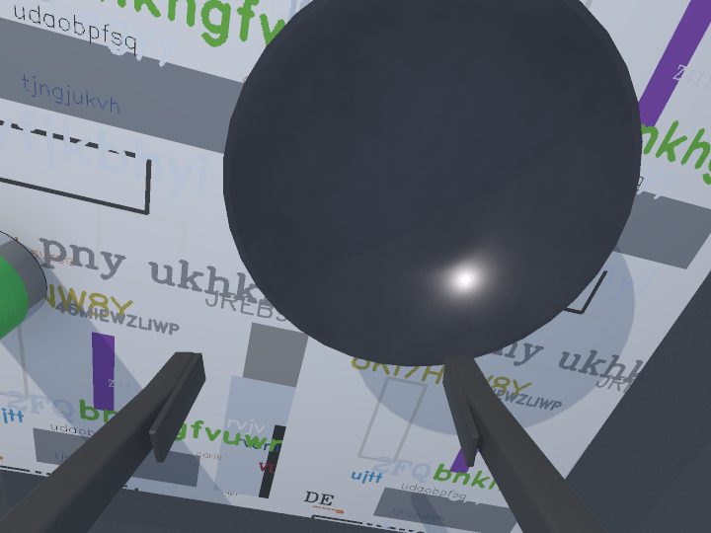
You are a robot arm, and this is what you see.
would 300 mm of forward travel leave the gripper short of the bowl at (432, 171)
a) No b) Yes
a)
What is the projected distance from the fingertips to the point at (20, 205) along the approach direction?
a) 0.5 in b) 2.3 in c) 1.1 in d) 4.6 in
d)
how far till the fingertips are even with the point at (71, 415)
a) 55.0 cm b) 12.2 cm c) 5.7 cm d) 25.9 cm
b)
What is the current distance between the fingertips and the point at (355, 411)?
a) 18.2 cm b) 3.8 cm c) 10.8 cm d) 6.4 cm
a)
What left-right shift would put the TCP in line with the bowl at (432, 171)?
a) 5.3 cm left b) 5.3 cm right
b)
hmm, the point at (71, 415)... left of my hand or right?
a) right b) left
b)
